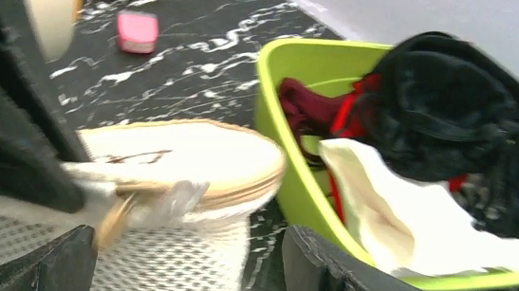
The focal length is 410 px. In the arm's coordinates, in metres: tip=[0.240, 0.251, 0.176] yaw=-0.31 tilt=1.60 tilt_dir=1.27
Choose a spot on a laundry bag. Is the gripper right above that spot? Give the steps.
Laundry bag: pixel (178, 177)
Spot straight below the gripper: (179, 259)
Gap right in the picture ≈ -0.005 m
Gap up in the picture ≈ 0.018 m
Picture right, in the arm's axes = (cos(yaw), sin(yaw)) = (cos(-0.31), sin(-0.31)) = (0.952, -0.305)
Picture up, in the arm's axes = (-sin(yaw), cos(yaw)) = (0.305, 0.952)
Move = gap right × picture right + gap up × picture up = -0.005 × (0.952, -0.305) + 0.018 × (0.305, 0.952) = (0.001, 0.019) m
New position = tip + move = (0.240, 0.251) + (0.001, 0.019) = (0.241, 0.270) m
Distance to move = √(0.001² + 0.019²) = 0.019 m
Lined up (within 0.02 m)? 0.019 < 0.02, so yes
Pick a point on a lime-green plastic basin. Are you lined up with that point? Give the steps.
Lime-green plastic basin: pixel (326, 63)
Spot straight below the gripper: (179, 259)
Gap right in the picture ≈ 0.164 m
Gap up in the picture ≈ 0.305 m
Picture right, in the arm's axes = (cos(yaw), sin(yaw)) = (cos(-0.31), sin(-0.31)) = (0.952, -0.305)
Picture up, in the arm's axes = (-sin(yaw), cos(yaw)) = (0.305, 0.952)
Move = gap right × picture right + gap up × picture up = 0.164 × (0.952, -0.305) + 0.305 × (0.305, 0.952) = (0.249, 0.240) m
New position = tip + move = (0.240, 0.251) + (0.249, 0.240) = (0.489, 0.491) m
Distance to move = √(0.249² + 0.240²) = 0.346 m
Lined up (within 0.02 m)? 0.346 ≥ 0.02, so no
